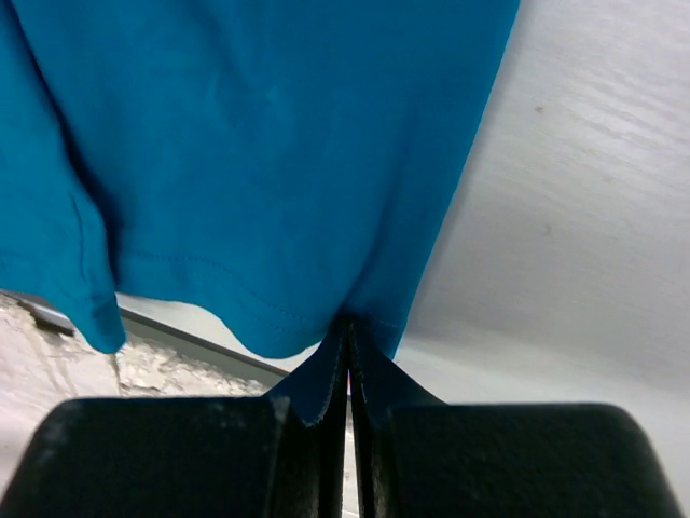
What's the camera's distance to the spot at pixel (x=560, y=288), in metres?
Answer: 0.121 metres
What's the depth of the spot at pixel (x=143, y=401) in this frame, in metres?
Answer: 0.034 metres
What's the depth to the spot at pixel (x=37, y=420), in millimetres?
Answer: 284 millimetres
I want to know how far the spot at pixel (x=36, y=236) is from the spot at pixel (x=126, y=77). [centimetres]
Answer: 8.4 centimetres
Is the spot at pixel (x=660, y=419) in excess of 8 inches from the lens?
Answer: no
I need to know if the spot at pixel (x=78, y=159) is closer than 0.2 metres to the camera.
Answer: yes
